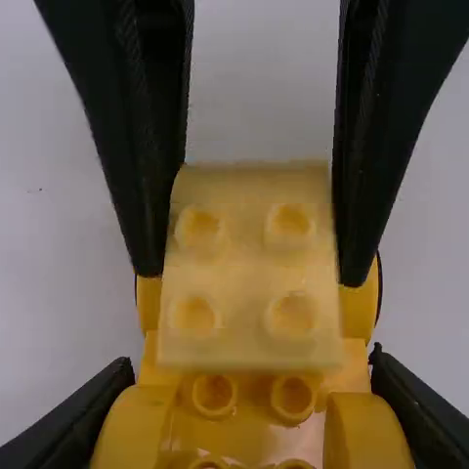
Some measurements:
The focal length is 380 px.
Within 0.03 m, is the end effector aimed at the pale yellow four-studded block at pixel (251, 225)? No.
